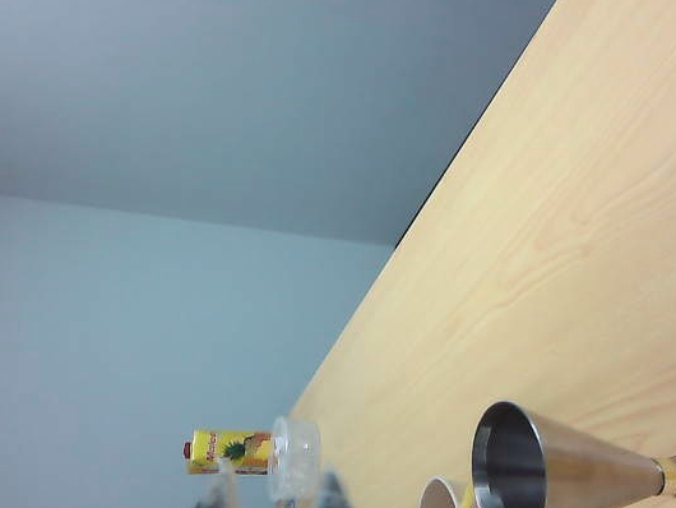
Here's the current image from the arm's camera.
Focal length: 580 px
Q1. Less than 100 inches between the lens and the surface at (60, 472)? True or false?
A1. true

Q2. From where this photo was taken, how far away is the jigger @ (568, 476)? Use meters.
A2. 0.209 meters

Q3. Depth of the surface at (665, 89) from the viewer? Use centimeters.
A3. 38.7 centimeters

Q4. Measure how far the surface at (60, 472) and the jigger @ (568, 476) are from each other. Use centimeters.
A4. 222.4 centimeters

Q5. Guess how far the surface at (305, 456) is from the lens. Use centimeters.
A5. 113.3 centimeters

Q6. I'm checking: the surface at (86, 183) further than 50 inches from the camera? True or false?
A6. true

